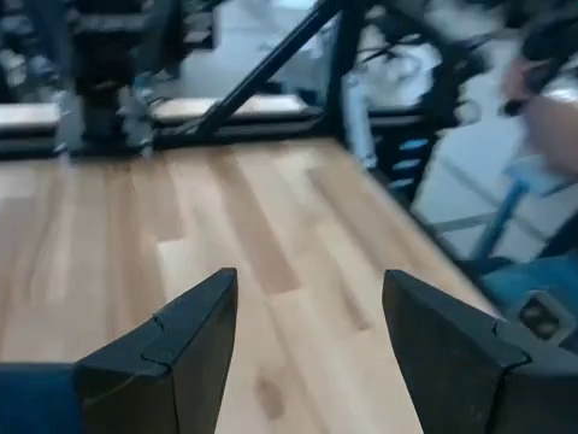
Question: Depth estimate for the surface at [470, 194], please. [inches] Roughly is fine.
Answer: Roughly 90 inches.

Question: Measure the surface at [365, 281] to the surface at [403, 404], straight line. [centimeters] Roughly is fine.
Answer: ~13 centimeters

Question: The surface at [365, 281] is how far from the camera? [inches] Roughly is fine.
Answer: Depth: 17 inches.

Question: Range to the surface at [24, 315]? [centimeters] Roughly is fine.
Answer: Roughly 34 centimeters.

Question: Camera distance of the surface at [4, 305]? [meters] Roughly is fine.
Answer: 0.34 meters from the camera.

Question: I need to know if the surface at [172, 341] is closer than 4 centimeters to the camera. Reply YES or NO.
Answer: NO.

